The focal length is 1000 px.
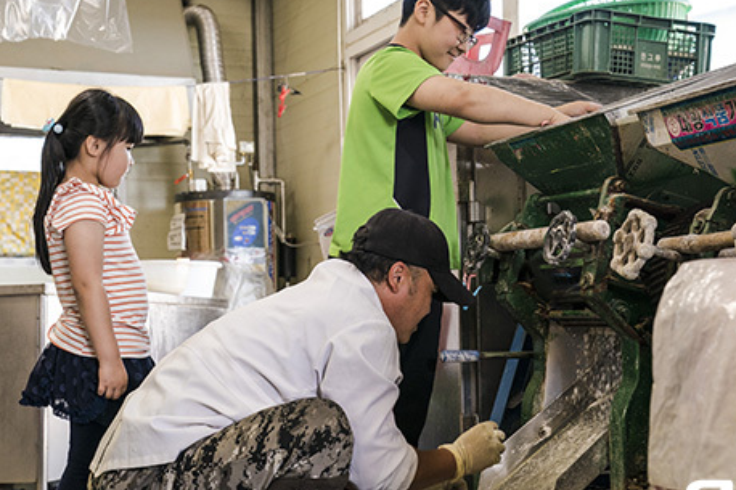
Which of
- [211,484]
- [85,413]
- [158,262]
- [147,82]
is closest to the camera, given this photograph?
[211,484]

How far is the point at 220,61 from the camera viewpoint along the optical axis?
8.18 meters

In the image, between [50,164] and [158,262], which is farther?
[158,262]

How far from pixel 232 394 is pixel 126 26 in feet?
10.8

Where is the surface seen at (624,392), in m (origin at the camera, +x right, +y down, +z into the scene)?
(0.63, 0.36, 2.44)

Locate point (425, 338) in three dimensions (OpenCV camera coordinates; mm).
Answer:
(156, 255, 2733)

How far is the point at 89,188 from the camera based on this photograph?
2.65 m

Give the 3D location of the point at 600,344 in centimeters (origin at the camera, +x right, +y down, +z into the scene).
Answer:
(64, 28, 278)

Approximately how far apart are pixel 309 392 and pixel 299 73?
20.6 ft

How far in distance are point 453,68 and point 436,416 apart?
3.96ft

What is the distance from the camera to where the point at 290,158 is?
27.6 ft

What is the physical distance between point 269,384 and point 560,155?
1.12m

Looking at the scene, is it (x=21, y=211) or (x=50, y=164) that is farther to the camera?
(x=21, y=211)

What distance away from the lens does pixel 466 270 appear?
116 inches

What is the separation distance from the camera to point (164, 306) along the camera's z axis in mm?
5271

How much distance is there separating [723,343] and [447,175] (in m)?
1.73

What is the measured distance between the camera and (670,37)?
3227 millimetres

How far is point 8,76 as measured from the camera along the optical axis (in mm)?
6849

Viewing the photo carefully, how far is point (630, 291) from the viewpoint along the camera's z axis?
2.48 metres

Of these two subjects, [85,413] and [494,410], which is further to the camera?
[494,410]

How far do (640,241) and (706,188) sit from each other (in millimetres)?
420

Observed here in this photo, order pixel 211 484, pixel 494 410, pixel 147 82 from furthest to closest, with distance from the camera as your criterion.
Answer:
1. pixel 147 82
2. pixel 494 410
3. pixel 211 484

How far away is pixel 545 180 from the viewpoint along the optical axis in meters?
2.92
